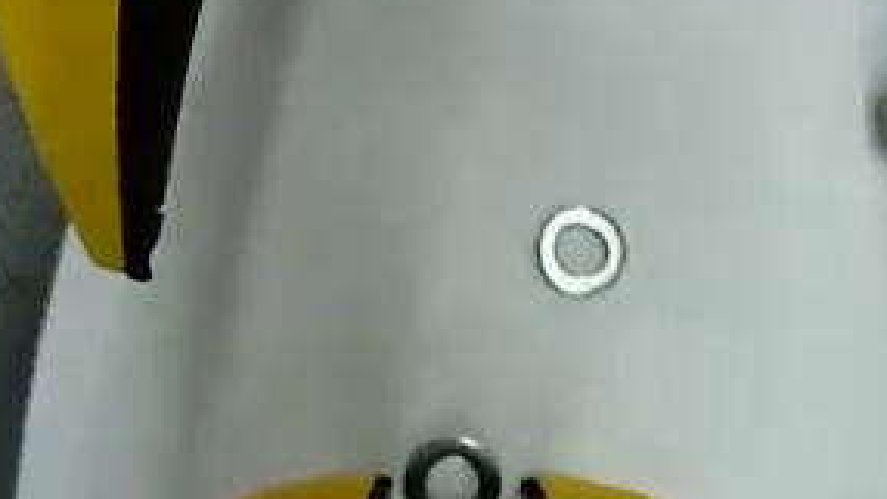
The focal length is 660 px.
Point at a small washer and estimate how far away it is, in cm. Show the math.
Position in the image: (575, 218)
Edge pixels: (581, 206), (581, 295)
Apparent span = 295 - 206 = 89 px
Actual span ≈ 1.9 cm
Depth = focal length × actual span / apparent span = 660 × 1.9 / 89 = 14.1 cm
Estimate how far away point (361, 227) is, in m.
0.137
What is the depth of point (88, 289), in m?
0.134
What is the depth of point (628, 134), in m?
0.142
